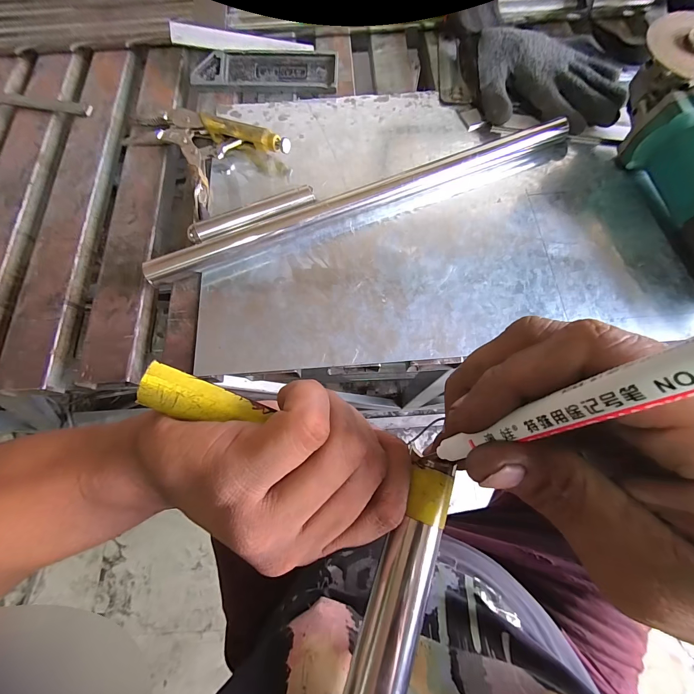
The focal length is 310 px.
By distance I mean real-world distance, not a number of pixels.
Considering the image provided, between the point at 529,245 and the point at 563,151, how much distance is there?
145 mm

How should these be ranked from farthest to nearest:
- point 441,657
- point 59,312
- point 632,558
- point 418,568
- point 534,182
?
point 534,182 → point 59,312 → point 441,657 → point 418,568 → point 632,558

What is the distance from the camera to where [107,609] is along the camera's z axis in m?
0.941

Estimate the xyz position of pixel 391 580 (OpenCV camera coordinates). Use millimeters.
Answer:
(20, 107, 144)

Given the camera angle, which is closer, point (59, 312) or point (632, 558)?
point (632, 558)

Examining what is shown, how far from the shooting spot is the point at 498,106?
34.9 centimetres

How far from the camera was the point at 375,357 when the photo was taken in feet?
0.933

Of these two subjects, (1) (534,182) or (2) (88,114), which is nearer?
(1) (534,182)

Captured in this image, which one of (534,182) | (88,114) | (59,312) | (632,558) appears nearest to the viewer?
(632,558)

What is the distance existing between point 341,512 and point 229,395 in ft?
0.232

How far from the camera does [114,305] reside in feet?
0.999

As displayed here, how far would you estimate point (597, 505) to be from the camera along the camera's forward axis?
0.099 metres

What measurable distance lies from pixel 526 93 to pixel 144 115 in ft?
1.488

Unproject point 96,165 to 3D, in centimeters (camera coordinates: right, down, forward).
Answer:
(-28.7, -20.8, 35.9)

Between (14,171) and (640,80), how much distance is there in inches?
26.97

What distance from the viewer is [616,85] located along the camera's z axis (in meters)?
0.351

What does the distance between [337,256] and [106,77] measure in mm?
403

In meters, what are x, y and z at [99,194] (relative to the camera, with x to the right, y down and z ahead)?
(-0.282, -0.173, 0.357)

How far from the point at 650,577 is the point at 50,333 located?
0.431 metres

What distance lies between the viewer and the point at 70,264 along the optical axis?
319 mm

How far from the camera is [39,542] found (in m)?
0.159

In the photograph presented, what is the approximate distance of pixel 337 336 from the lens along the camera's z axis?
0.291m

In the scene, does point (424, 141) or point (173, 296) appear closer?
point (173, 296)
